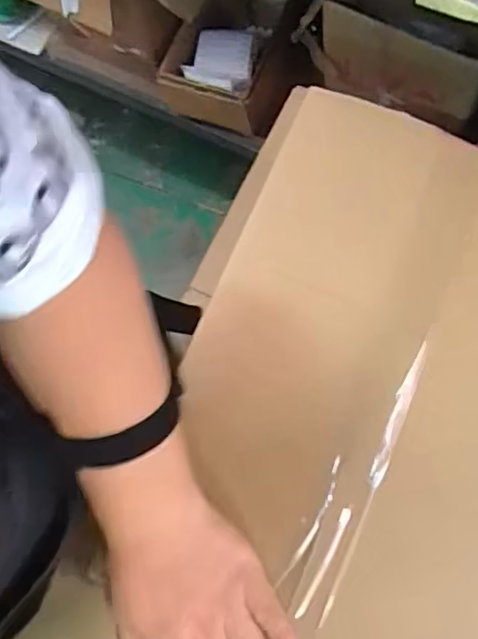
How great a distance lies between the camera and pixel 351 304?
1.431 feet

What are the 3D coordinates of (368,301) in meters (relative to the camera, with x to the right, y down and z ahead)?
(0.098, -0.013, 0.434)

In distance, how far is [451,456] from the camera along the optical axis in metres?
0.415

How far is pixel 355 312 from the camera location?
1.426 ft

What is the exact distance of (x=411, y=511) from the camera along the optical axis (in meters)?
0.414

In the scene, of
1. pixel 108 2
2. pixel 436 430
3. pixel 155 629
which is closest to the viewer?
pixel 155 629

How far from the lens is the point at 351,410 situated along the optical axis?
42.6 cm

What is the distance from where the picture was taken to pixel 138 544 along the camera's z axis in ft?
1.190

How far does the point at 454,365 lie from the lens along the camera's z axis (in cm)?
41.8

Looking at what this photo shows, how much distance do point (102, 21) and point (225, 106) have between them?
23.7 centimetres

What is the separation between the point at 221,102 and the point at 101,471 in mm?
682

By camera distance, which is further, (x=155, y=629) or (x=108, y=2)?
(x=108, y=2)

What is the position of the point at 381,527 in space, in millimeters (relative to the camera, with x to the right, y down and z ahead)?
(105, 150, 420)

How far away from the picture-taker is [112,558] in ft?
1.189

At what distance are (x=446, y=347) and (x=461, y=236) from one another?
8.2 cm

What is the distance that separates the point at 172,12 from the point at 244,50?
11.5cm

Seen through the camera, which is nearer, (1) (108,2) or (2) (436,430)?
(2) (436,430)

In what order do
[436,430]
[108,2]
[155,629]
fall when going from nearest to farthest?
[155,629] → [436,430] → [108,2]

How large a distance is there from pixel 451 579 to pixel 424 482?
6.7 centimetres

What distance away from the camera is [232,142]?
39.73 inches

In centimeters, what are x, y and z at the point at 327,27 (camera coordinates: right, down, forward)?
(12.0, -38.3, 77.7)

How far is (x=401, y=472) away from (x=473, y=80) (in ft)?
1.827
